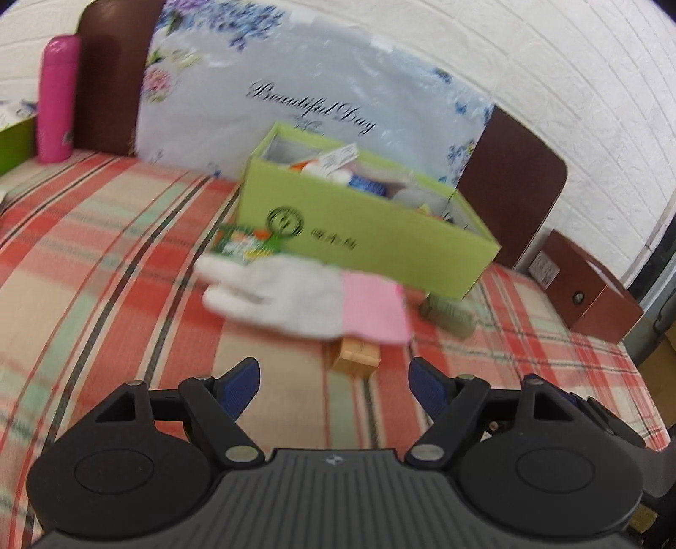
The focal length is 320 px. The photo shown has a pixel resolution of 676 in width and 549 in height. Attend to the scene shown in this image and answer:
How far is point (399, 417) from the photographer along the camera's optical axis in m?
0.218

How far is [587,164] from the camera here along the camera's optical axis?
0.433m

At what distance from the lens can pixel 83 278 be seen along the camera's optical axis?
0.198m

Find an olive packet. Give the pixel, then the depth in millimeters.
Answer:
(448, 315), 310 millimeters

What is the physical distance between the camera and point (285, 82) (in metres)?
0.338

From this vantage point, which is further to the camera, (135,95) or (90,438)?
(135,95)

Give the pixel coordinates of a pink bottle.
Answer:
[57, 99]

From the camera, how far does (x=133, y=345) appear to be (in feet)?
0.599

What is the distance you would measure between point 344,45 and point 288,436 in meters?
0.420

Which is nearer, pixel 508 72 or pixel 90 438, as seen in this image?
pixel 90 438

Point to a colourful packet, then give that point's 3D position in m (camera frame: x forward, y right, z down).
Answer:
(241, 245), at (0.271, -0.082, -0.036)

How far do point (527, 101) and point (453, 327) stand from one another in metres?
0.394

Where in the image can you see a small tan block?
(355, 359)

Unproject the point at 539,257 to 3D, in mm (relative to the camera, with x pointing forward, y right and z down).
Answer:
(541, 419, -58)

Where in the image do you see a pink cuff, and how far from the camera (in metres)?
[374, 307], 0.241 metres

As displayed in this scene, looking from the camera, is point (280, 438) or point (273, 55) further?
point (273, 55)

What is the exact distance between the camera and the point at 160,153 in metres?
0.380

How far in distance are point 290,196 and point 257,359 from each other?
14.8 cm

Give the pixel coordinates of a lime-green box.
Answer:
(368, 237)

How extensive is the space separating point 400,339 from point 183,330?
162mm

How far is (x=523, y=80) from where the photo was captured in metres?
0.348

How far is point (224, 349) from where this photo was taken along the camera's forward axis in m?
0.212

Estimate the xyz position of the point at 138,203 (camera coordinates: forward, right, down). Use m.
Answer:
(0.291, -0.216, -0.091)
